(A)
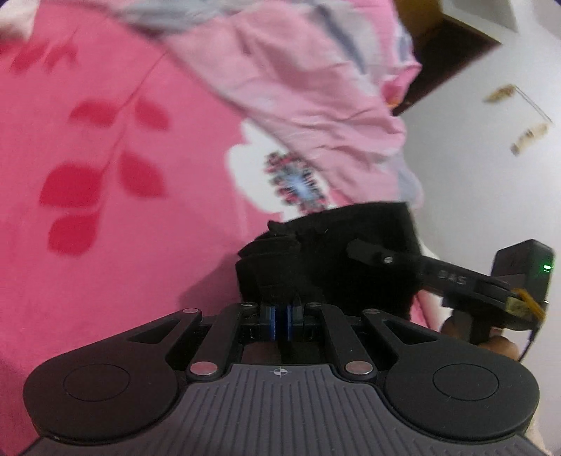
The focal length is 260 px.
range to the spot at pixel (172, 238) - 185 millimeters
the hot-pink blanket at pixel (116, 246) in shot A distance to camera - 146 millimeters
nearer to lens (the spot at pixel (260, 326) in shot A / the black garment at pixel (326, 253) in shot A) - The spot at pixel (260, 326) in shot A
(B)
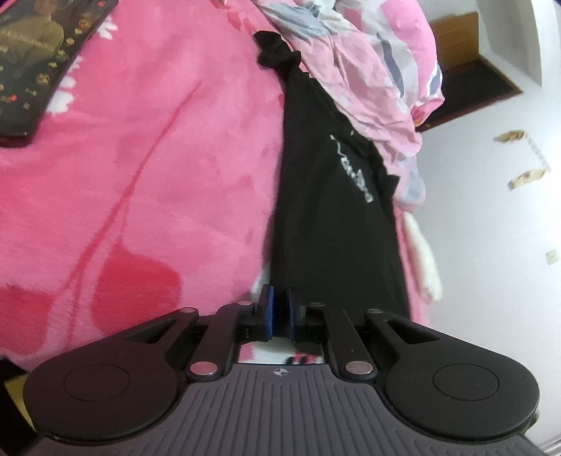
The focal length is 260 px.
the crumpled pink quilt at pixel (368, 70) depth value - 617 millimeters
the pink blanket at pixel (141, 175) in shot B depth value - 123 millimeters
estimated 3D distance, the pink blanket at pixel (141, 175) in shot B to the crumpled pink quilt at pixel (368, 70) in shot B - 725 millimeters
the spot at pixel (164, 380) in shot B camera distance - 55 millimeters
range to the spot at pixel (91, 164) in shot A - 155 millimeters
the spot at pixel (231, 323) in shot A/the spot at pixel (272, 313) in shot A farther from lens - The spot at pixel (272, 313) in shot A
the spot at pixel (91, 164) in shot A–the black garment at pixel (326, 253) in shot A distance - 198 millimeters
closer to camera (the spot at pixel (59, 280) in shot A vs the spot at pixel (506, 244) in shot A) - The spot at pixel (59, 280) in shot A
